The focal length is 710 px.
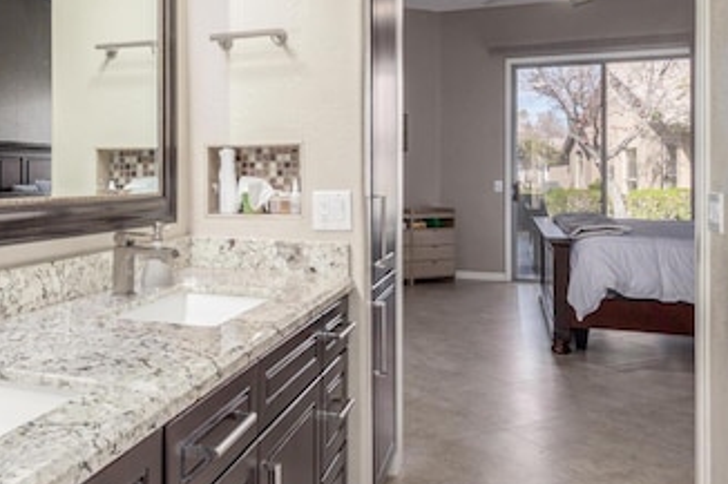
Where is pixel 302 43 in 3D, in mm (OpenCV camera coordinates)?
(-202, -650, 2259)

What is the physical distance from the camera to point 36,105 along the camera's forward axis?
1.60 metres

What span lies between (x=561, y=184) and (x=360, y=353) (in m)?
5.77

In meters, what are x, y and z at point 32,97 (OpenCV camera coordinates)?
(-0.80, -0.35, 1.58)

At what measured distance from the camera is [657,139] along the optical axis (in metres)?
7.44

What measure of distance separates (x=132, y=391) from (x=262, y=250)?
1.31m

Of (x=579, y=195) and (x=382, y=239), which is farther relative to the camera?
(x=579, y=195)

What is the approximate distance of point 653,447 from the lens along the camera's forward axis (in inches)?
136

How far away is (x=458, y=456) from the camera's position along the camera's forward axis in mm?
3204

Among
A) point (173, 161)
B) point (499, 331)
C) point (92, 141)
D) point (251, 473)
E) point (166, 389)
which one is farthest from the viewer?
point (499, 331)

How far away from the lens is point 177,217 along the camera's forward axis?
90.8 inches

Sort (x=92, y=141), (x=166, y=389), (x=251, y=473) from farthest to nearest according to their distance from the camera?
(x=92, y=141) > (x=251, y=473) > (x=166, y=389)

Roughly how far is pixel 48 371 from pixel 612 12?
721cm

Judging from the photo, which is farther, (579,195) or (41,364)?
(579,195)

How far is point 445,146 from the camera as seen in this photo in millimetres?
7862

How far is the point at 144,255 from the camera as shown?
1.89 m

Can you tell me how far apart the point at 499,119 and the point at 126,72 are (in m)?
6.14

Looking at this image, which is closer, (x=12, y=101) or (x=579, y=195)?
(x=12, y=101)

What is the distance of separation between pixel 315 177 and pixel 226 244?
1.27ft

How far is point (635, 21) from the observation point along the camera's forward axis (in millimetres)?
7184

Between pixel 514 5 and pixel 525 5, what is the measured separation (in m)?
0.11

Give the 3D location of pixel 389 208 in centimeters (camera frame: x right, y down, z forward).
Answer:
(8, -14, 278)

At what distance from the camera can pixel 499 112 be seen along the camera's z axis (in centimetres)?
769
